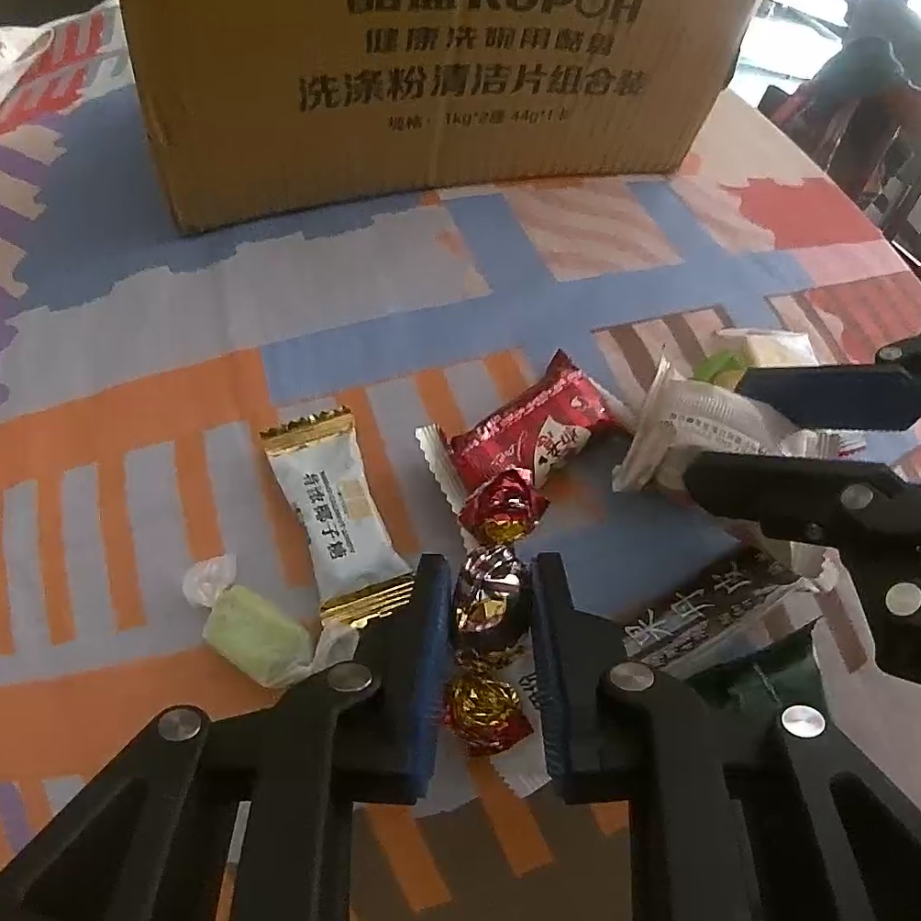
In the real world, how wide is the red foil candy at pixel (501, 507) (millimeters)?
18 mm
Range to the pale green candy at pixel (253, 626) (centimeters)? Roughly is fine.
12 cm
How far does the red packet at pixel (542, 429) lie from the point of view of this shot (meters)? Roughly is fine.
0.14 m
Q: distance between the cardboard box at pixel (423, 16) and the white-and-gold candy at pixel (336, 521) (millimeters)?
151 mm
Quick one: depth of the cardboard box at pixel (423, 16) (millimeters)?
140 mm
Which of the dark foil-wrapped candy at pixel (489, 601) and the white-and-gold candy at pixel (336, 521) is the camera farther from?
the white-and-gold candy
